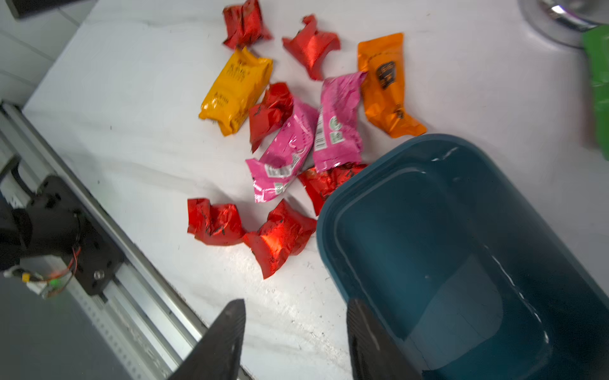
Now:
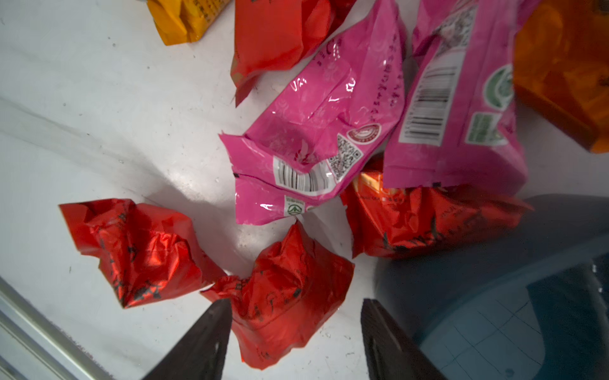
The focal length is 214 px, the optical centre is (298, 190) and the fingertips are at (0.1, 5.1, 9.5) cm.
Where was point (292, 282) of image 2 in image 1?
[279, 218]
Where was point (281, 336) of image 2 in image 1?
[279, 246]
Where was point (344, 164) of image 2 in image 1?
[294, 163]
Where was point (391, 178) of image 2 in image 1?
[318, 167]
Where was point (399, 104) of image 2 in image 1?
[310, 137]
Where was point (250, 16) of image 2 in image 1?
[254, 119]
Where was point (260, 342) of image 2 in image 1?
[268, 248]
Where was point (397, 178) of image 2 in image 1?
[321, 166]
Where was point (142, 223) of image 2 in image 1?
[214, 209]
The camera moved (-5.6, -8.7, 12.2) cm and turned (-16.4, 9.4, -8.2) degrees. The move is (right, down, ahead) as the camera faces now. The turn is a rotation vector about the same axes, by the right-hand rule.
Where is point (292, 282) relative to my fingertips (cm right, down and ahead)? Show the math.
Same point in image 1: (279, 218)
Lens distortion: small
Corrected for the turn = (279, 218) rotated by (16.4, -9.4, 8.2) degrees = (243, 151)
Disparity in y = 151 - 282 = -131 px
Pixels from centre = 151 - 190 = -39 px
Depth = (focal length × move down - pixels from centre × move ahead) / disparity = (214 × (-8.7) - (-39) × 12.2) / (-131) = (-1861.8 - (-475.8)) / (-131) = -1386 / (-131) = 10.6 cm
Right of the camera ≈ -0.3 cm
Down from the camera ≈ 4.3 cm
From the fingertips = (right, down, depth) - fingertips = (-0.3, 4.3, 10.6) - (0.1, 5.1, 9.5) = (-0.4, -0.8, 1.1) cm
Between the fingers? maybe
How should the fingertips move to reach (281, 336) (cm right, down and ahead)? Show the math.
Same point in image 1: (279, 246)
Lens distortion: small
Corrected for the turn = (279, 246) rotated by (16.4, -9.4, 8.2) degrees = (240, 179)
Disparity in y = 179 - 336 = -157 px
Pixels from centre = 179 - 190 = -11 px
Depth = (focal length × move down - pixels from centre × move ahead) / disparity = (214 × (-8.7) - (-11) × 12.2) / (-157) = (-1861.8 - (-134.2)) / (-157) = -1727.6 / (-157) = 11.0 cm
Right of the camera ≈ -0.8 cm
Down from the camera ≈ 7.1 cm
From the fingertips = (right, down, depth) - fingertips = (-0.8, 7.1, 11.0) - (0.1, 5.1, 9.5) = (-0.9, 2.0, 1.5) cm
Between the fingers? no
